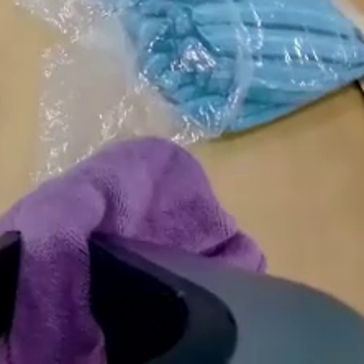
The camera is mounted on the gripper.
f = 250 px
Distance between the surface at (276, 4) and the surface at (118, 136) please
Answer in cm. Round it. Approx. 15 cm
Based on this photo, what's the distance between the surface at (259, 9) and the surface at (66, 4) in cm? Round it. Approx. 16 cm
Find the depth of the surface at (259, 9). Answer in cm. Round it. Approx. 16 cm
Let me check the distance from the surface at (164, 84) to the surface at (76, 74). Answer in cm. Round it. Approx. 6 cm
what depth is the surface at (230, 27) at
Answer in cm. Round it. Approx. 15 cm
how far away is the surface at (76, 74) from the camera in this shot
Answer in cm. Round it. Approx. 16 cm
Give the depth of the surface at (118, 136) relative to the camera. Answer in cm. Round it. Approx. 15 cm
